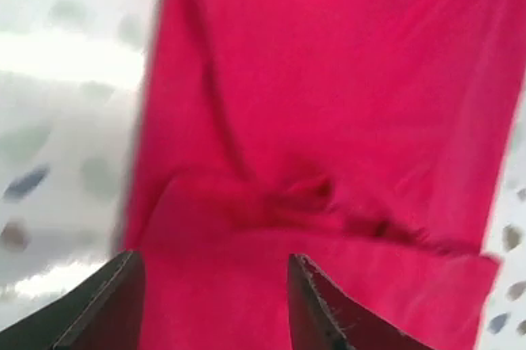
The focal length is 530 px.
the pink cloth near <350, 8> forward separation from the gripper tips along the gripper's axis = 0.134 m
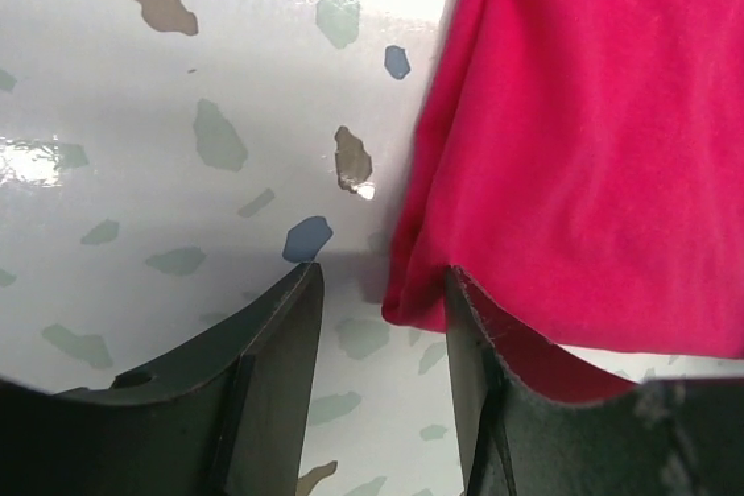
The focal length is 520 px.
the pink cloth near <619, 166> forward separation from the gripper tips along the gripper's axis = 0.043 m
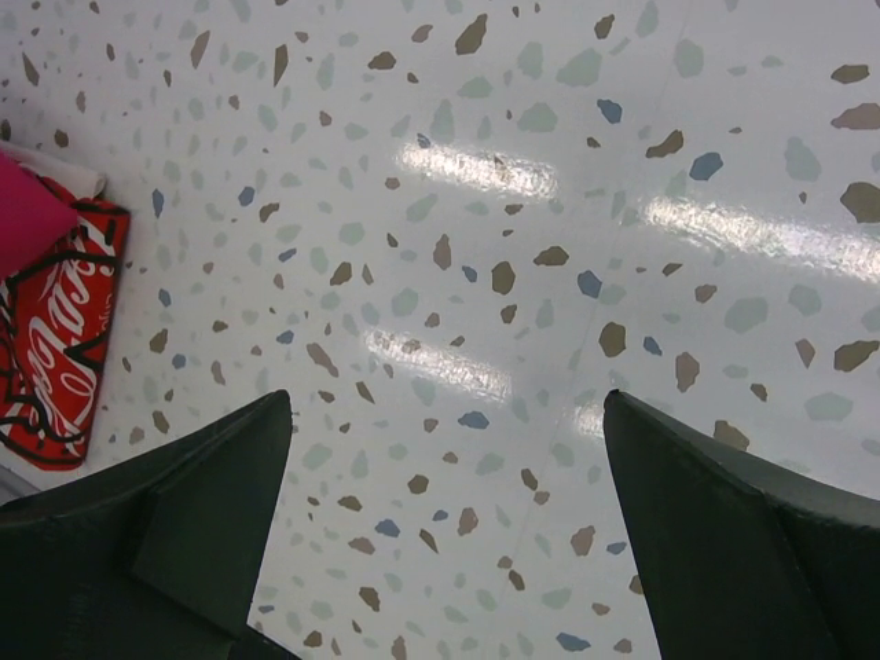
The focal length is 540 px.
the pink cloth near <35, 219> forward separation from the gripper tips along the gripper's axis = 0.229 m
